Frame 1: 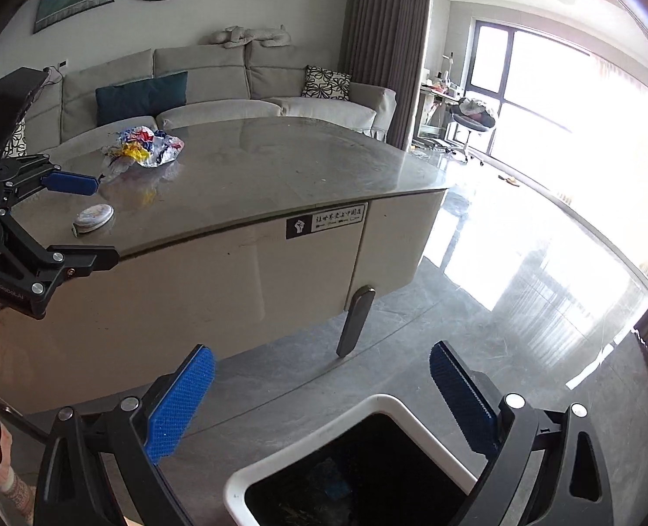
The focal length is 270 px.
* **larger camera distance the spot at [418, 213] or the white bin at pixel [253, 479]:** spot at [418, 213]
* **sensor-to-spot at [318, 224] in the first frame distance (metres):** 0.32
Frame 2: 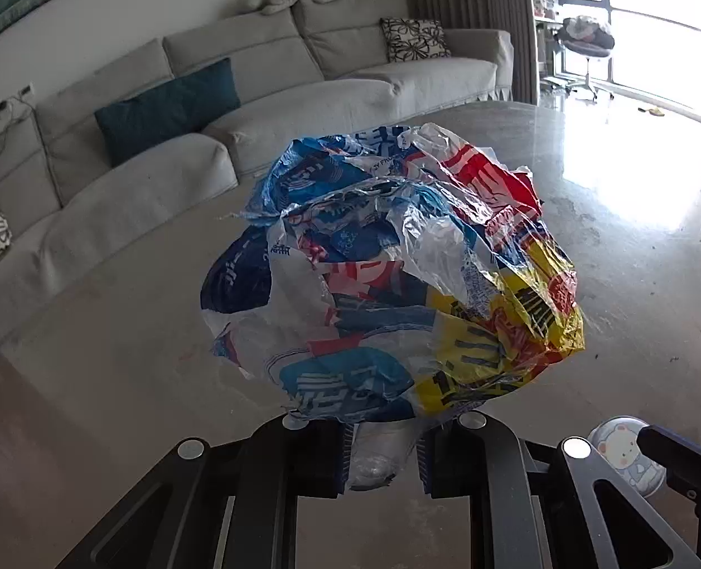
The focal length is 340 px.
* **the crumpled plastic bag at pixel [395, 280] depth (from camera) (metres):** 0.06
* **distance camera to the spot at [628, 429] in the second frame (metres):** 0.13
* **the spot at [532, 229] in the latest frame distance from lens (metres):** 0.08
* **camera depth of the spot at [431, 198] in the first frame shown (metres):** 0.42
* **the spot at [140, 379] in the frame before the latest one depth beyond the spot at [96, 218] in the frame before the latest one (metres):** 0.09
